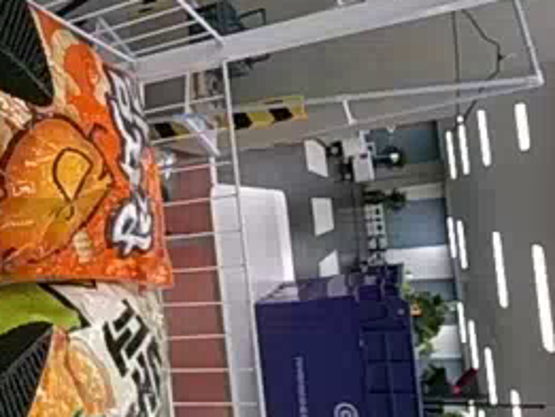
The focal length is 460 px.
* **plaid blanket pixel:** not in this picture
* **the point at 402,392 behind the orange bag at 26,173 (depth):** 75.0 cm
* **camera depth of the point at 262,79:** 205.8 cm
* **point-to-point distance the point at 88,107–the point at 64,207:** 5.5 cm
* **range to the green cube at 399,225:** not visible
